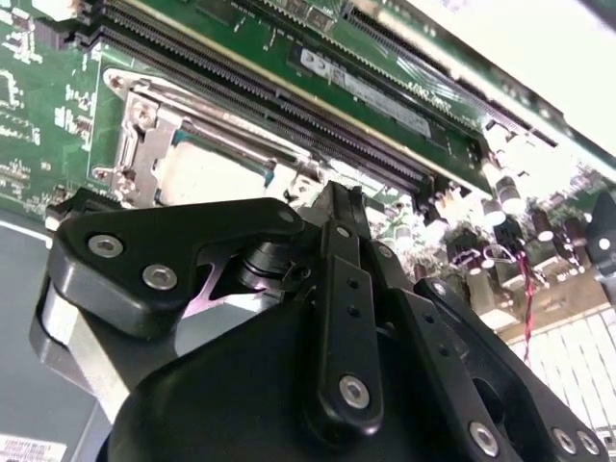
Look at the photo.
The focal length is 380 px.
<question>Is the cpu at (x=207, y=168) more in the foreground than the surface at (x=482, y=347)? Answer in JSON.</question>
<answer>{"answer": false}</answer>
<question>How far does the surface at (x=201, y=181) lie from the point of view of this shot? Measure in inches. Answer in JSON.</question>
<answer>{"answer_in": 6.5}</answer>
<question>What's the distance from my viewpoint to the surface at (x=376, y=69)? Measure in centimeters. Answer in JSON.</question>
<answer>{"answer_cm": 12.7}</answer>
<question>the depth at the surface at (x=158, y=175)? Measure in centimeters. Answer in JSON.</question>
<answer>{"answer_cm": 16.6}</answer>
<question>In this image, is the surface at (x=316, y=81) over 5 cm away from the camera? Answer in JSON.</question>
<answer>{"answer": true}</answer>
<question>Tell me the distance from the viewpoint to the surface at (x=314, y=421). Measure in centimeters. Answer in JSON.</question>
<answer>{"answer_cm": 6.0}</answer>
